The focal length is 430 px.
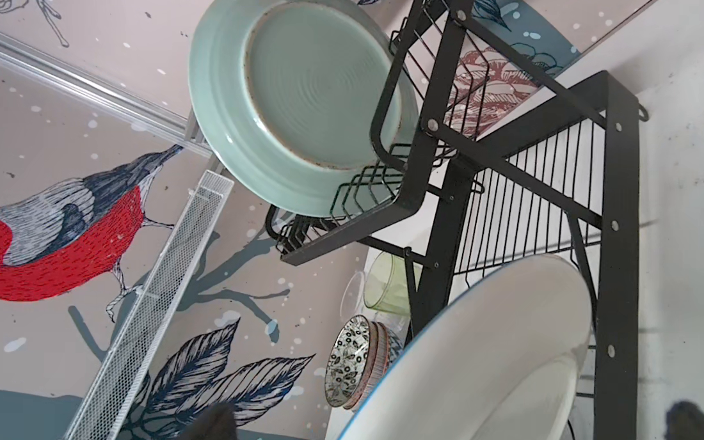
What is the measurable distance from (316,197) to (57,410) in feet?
2.15

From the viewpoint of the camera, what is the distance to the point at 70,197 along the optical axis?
876 millimetres

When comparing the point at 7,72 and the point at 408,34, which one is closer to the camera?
the point at 408,34

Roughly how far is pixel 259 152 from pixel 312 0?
0.14 metres

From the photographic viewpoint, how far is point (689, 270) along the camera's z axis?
0.30 meters

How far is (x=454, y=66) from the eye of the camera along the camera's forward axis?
0.29m

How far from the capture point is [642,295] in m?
0.34

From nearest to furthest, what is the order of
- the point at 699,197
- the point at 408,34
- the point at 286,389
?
the point at 408,34 < the point at 699,197 < the point at 286,389

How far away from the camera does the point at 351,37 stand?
1.232 feet

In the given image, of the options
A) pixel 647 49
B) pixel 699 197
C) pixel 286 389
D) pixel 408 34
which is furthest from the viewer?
pixel 286 389

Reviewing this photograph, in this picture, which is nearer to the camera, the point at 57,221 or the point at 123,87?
the point at 57,221

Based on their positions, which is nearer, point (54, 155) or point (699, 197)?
point (699, 197)

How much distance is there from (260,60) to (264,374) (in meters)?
0.69

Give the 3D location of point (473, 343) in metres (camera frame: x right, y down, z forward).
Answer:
(0.046, 0.043, 0.158)

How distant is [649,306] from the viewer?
327mm

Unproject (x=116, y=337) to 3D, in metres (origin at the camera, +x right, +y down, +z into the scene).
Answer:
(-0.348, 0.166, 0.794)

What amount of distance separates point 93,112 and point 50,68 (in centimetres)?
9.3

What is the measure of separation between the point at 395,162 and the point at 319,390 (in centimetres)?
76.7

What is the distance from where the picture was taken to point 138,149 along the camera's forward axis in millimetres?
942

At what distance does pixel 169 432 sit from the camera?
83.3 cm

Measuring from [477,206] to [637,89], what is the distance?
10.00 inches

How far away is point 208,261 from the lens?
3.064 feet

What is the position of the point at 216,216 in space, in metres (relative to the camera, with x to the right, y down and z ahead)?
(-0.230, -0.011, 0.856)
